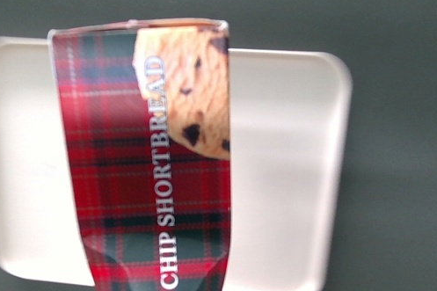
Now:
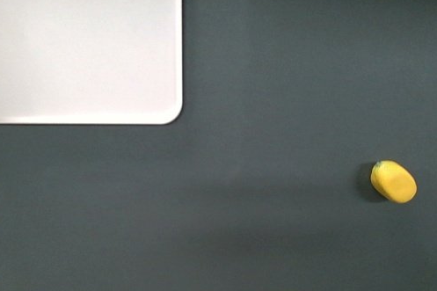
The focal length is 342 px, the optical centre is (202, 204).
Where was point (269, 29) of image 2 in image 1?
[433, 195]
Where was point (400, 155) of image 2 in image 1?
out of view
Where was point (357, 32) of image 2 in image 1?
out of view
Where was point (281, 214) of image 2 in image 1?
out of view
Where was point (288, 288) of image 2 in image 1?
out of view
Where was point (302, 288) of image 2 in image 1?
out of view
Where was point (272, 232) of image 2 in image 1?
out of view
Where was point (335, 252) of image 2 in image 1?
out of view
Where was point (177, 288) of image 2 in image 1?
out of view
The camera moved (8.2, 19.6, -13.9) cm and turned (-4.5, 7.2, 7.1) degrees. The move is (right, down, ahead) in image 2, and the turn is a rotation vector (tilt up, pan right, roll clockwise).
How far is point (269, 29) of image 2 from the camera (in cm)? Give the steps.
In image 1: (433, 195)
Lens distortion: small
Corrected for the turn = (433, 195) rotated by (4.5, -7.2, -7.1) degrees = (372, 145)
Disparity in y = 145 - 29 = 116 px
Pixels from centre = 145 - 204 = -59 px
Depth = (focal length * move down - pixels from centre * move ahead) / disparity = (342 * 19.6 - (-59) * (-13.9)) / 116 = (6703.2 - 820.1) / 116 = 5883.1 / 116 = 50.7 cm
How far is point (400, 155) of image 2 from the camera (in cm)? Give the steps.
In image 1: out of view, so can't triangulate
Estimated depth ~ 55.1 cm
